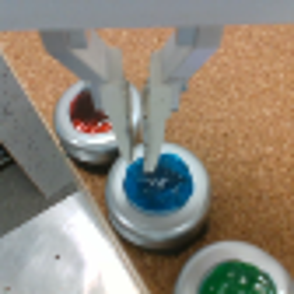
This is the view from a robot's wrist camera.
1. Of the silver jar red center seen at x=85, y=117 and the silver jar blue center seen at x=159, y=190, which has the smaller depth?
silver jar blue center
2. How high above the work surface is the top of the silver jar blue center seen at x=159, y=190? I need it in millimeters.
49
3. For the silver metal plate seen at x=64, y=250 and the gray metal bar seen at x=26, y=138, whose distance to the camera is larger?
gray metal bar
